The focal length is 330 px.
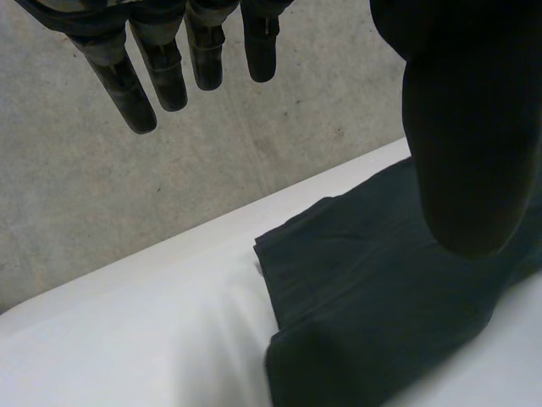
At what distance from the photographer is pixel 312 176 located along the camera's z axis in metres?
0.76

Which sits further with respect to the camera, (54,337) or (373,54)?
(373,54)

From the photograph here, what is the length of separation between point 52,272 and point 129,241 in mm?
150

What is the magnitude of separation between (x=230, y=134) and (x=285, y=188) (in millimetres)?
168

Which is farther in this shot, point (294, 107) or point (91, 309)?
point (294, 107)

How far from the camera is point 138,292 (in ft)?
1.51

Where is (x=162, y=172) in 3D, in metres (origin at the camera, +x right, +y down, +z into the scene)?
(-0.217, -0.067, 0.658)

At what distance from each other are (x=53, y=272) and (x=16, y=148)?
23.4 centimetres

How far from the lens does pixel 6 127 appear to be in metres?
0.56

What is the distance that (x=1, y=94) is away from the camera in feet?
1.82

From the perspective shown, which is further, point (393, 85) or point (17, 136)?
point (393, 85)

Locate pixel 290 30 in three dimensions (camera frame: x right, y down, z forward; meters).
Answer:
(0.038, -0.365, 0.689)

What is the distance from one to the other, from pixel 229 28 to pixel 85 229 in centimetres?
47.9

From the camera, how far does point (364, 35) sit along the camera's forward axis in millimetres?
744

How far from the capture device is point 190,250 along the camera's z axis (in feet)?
1.83

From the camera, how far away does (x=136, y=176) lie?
644 millimetres

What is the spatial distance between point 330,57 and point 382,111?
181 millimetres

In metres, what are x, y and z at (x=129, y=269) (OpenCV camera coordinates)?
(-0.248, 0.109, 0.575)

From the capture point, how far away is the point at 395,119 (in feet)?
2.66

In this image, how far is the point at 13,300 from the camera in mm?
610

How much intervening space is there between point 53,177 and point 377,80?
2.329ft
